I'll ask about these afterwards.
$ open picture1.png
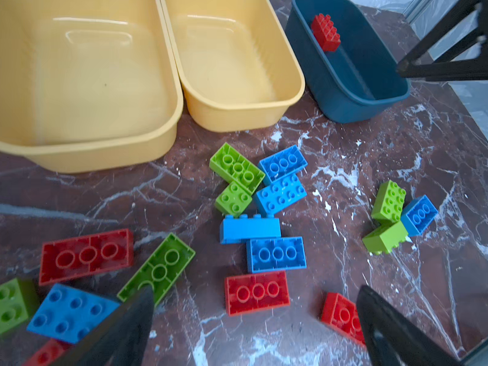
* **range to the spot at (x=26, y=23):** 0.260 m
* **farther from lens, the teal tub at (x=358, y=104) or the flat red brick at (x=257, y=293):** the teal tub
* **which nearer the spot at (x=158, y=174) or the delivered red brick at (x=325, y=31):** the spot at (x=158, y=174)
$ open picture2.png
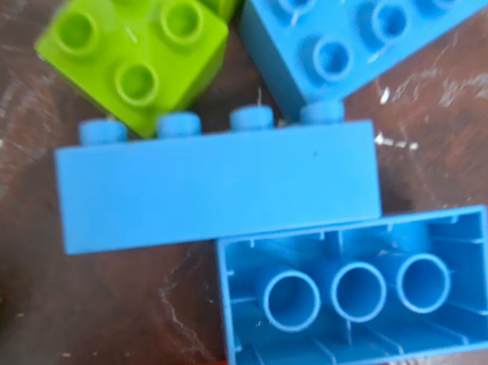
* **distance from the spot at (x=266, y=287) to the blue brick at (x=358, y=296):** 0.024 m
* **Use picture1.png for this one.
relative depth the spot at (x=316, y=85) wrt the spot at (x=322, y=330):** 0.110 m
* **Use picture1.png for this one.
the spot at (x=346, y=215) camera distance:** 0.293 m
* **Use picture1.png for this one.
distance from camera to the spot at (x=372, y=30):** 0.376 m
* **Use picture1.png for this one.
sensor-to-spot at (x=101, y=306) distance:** 0.179 m
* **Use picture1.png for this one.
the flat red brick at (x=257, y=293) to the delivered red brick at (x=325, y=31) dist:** 0.422 m
